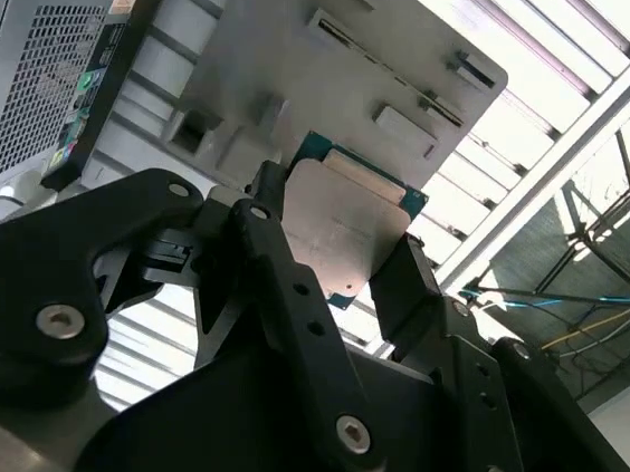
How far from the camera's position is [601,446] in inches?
3.50

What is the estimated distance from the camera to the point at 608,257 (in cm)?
136.6

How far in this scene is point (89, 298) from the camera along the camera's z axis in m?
0.066

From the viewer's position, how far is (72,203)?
8.2 centimetres

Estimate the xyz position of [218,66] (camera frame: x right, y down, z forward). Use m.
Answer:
(-0.077, -0.136, 0.352)

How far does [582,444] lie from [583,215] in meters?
1.428

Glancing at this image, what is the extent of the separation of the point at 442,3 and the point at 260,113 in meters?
0.164

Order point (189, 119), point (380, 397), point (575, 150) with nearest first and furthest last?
point (380, 397)
point (189, 119)
point (575, 150)

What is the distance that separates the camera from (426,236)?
0.427 m

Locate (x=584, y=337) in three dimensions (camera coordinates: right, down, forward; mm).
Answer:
(923, 348, 1510)

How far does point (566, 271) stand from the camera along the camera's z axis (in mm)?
1392

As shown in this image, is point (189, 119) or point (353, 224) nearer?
point (353, 224)

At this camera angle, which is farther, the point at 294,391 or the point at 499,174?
the point at 499,174

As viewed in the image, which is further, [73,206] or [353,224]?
[353,224]

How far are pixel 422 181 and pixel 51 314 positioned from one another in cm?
36.3

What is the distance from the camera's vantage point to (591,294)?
1437 millimetres

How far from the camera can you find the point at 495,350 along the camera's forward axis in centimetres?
11.2

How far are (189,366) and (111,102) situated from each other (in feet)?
0.981

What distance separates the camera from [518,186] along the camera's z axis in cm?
40.3

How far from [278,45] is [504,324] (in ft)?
4.517

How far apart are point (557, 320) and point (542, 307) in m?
0.098

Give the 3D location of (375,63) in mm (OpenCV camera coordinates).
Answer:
(48, -135, 346)

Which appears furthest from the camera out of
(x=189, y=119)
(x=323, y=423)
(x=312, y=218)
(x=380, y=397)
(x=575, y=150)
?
(x=575, y=150)
